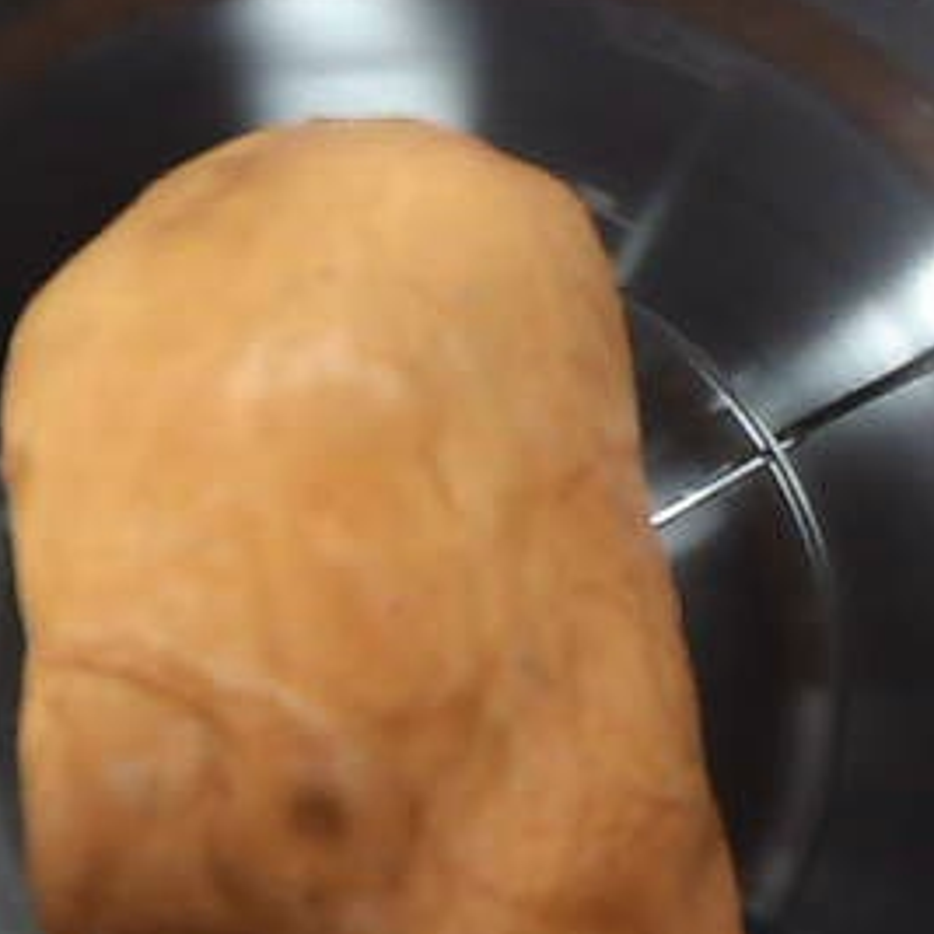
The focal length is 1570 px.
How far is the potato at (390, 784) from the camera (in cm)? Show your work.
Physical span ≈ 4.4 cm
Edge pixels: (26, 803), (704, 769)
Span in the image = √((704 - 26)² + (803 - 769)²) = 679 px
Distance = focal length × physical span / span in the image = 1570 × 4.4 / 679 = 10.2 cm
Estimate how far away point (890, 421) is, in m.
0.171
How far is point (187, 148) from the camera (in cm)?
15.7
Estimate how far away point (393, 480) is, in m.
0.099
